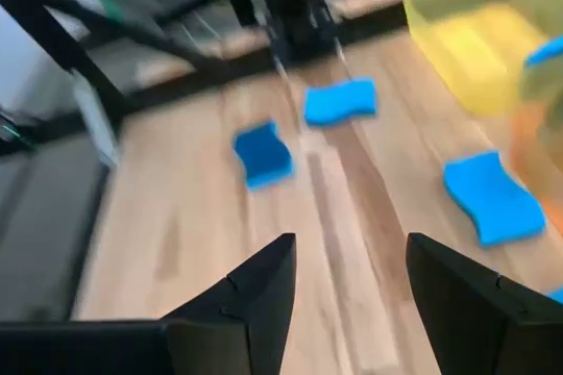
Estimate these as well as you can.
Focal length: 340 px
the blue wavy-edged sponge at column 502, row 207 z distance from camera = 34.5cm
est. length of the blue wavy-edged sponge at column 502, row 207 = 10.5cm
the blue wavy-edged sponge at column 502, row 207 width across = 6.1cm
